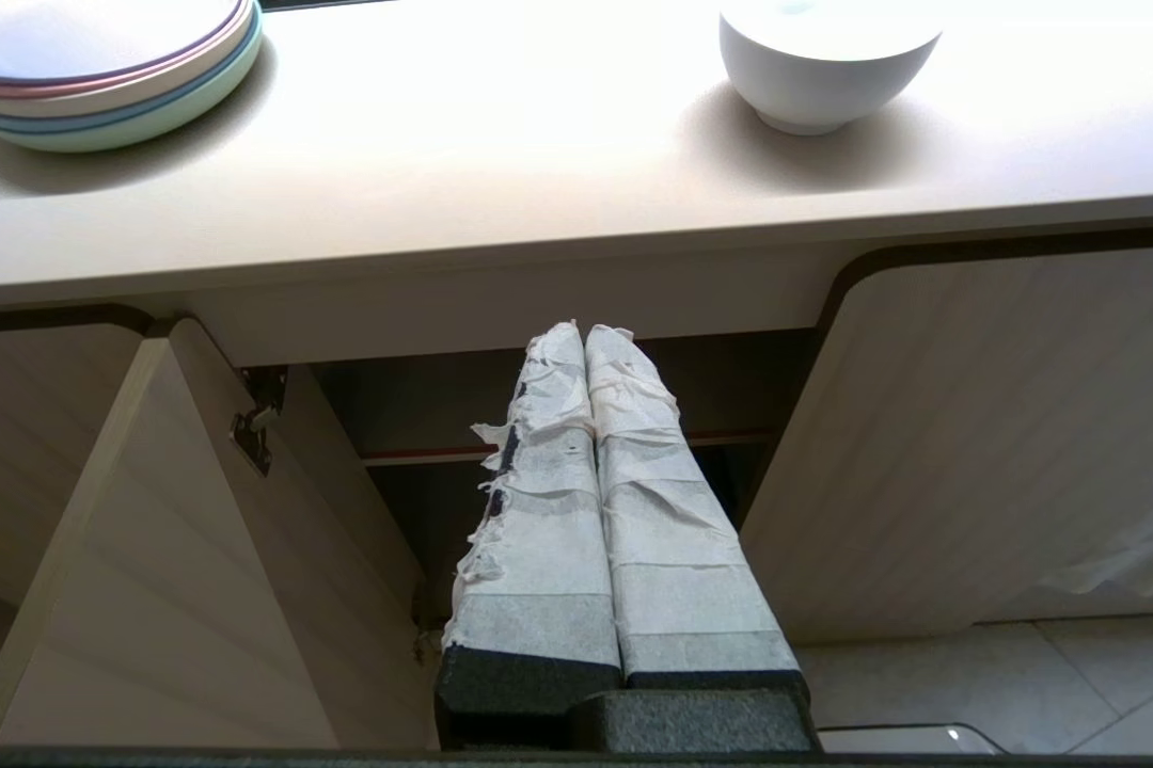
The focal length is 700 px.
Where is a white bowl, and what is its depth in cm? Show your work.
Pixel: (806, 67)
Endpoints: (726, 67), (920, 67)
Size in the image = 920 - 726 = 194 px
Actual size ≈ 9.4 cm
Depth = focal length × actual size / size in the image = 700 × 9.4 / 194 = 33.9 cm
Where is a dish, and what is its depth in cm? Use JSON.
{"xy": [4, 41], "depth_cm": 44.8}
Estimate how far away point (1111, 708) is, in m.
1.02
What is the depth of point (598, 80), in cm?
45.1
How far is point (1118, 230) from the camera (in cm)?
38.4
